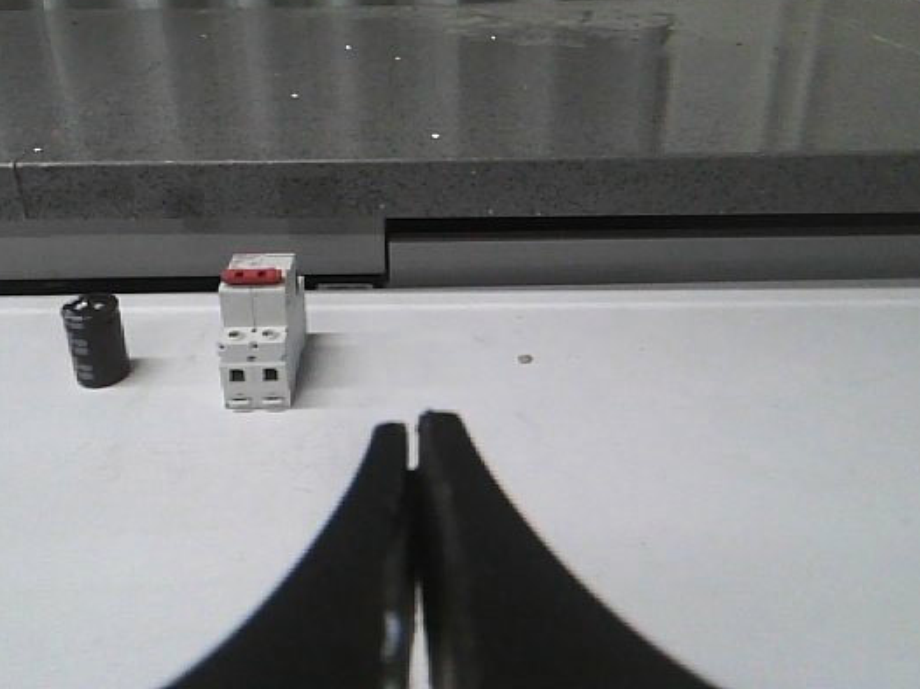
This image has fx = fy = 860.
How long is the black cylinder in actual size?
=> Around 0.052 m, longest side.
